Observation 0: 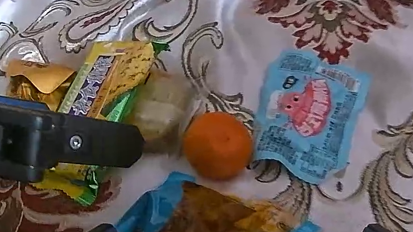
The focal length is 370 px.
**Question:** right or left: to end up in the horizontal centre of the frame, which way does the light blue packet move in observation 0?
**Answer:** Left

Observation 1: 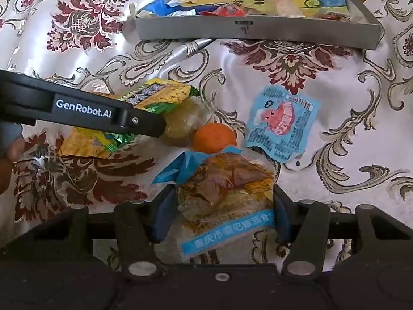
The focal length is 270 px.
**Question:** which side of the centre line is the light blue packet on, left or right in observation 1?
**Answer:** Right

